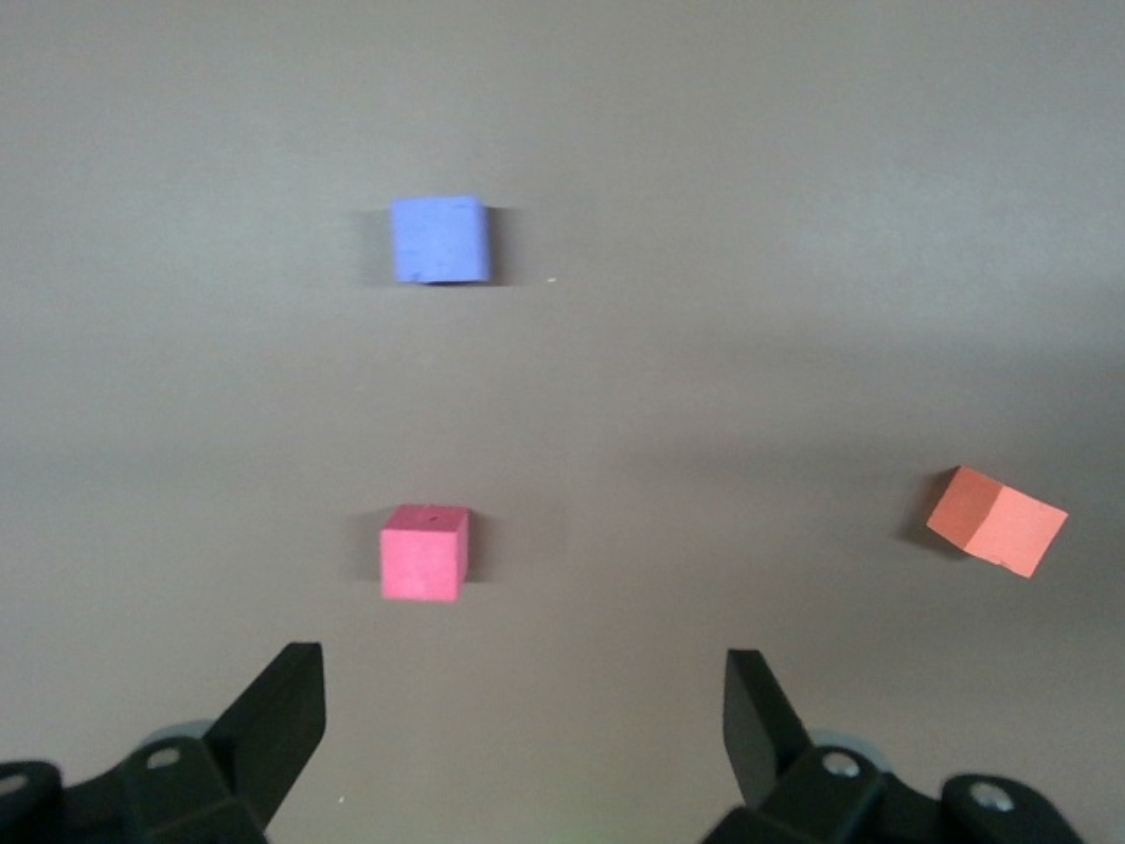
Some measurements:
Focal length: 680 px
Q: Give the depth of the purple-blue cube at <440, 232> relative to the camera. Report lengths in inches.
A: approx. 19.2 inches
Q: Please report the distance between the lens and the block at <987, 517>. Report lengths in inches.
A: approx. 20.9 inches
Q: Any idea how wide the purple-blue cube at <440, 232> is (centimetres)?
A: approx. 6.7 centimetres
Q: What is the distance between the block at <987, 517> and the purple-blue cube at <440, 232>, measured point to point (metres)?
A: approx. 0.472 metres
